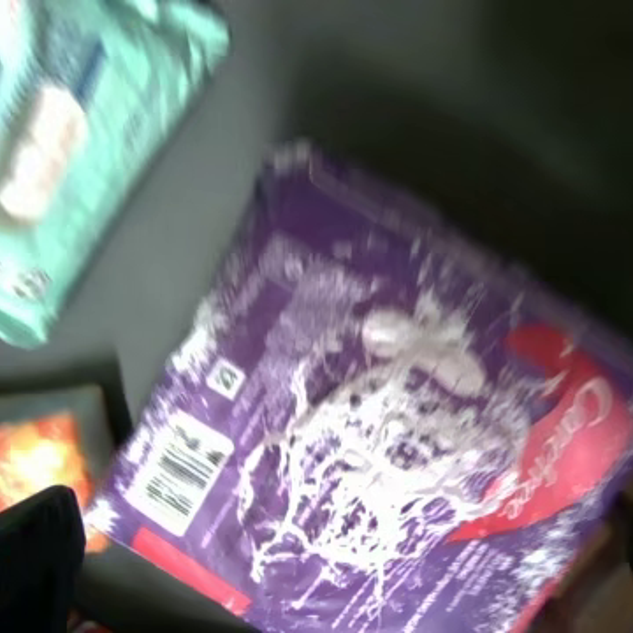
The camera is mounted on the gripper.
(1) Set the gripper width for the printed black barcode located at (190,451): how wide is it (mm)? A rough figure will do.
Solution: 18 millimeters
